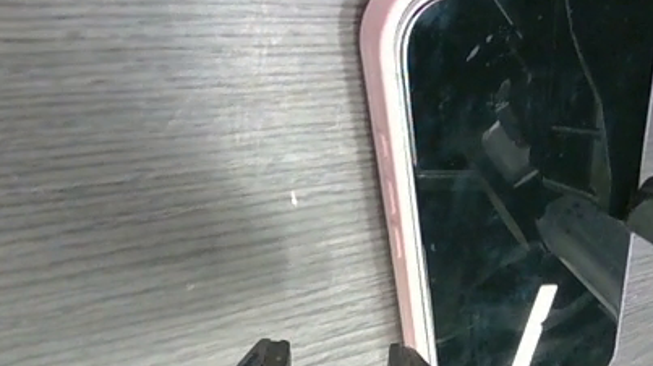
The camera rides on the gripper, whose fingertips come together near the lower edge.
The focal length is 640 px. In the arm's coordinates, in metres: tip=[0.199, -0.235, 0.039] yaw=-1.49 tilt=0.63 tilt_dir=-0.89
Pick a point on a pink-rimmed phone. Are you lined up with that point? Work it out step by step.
Pink-rimmed phone: at (509, 127)
Going straight down, the gripper lands at: (283, 302)
Error right in the picture ≈ 0.059 m
Error up in the picture ≈ 0.042 m
Picture right, in the arm's axes = (cos(yaw), sin(yaw)) = (cos(-1.49), sin(-1.49)) = (0.081, -0.997)
Picture up, in the arm's axes = (-sin(yaw), cos(yaw)) = (0.997, 0.081)
Move = error right · picture right + error up · picture up = 0.059 · (0.081, -0.997) + 0.042 · (0.997, 0.081) = (0.047, -0.055) m
Target = tip + move = (0.199, -0.235) + (0.047, -0.055) = (0.246, -0.290) m
Distance to move = √(0.047² + (-0.055)²) = 0.072 m
Lined up (within 0.02 m)? 0.072 ≥ 0.02, so no
